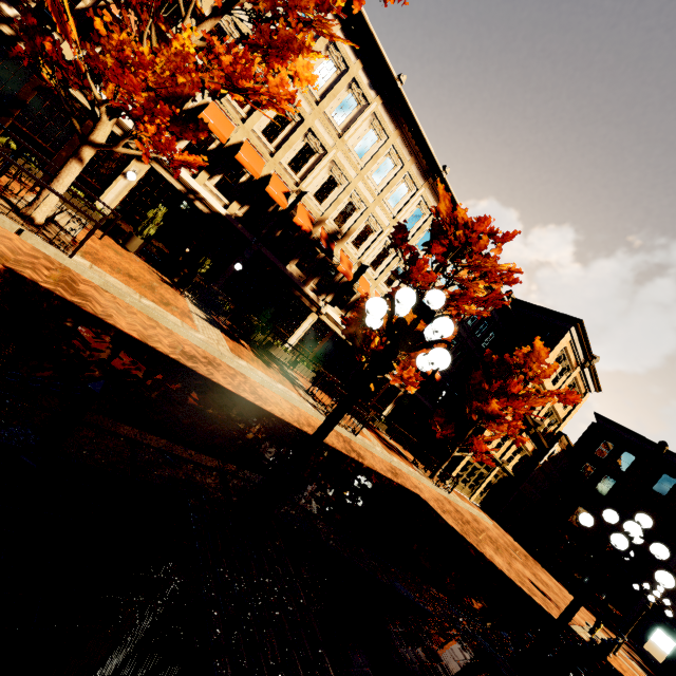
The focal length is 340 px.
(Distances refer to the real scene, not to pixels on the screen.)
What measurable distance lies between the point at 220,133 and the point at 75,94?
448 centimetres

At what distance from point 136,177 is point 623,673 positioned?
2671 centimetres

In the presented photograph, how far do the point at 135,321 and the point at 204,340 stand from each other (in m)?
2.37

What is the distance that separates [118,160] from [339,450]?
13.0 meters

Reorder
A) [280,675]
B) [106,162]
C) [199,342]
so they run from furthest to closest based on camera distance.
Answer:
[106,162] → [199,342] → [280,675]

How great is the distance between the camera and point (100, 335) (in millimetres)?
5832

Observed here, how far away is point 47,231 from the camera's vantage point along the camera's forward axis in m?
7.87

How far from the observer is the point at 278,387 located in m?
11.7

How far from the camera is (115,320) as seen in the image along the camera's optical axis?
6828mm

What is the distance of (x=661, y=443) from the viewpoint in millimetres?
31281

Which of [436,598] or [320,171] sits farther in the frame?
[320,171]

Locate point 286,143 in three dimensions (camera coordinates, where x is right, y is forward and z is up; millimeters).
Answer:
(-2219, 14641, 8441)

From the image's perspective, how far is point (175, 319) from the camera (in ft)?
31.3

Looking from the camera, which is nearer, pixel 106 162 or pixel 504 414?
pixel 106 162

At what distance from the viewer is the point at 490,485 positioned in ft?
93.1

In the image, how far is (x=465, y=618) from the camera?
6453mm

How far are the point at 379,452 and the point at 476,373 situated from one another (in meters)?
8.79

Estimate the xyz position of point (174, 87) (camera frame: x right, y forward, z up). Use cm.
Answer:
(-347, 718, 533)

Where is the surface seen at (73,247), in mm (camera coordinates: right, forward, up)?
(-6593, 8422, 2250)

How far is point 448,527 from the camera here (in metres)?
13.1

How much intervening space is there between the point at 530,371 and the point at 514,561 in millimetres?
10309

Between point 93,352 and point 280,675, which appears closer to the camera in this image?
point 280,675

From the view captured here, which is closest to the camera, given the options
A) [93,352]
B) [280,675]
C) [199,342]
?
[280,675]
